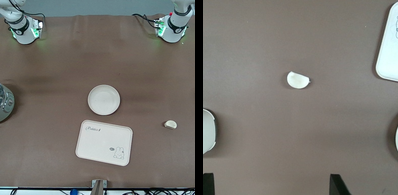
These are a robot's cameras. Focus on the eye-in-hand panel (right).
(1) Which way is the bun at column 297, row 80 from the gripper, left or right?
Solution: Right for the bun at column 297, row 80.
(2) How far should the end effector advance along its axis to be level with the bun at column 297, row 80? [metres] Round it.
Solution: Still 0.41 m.
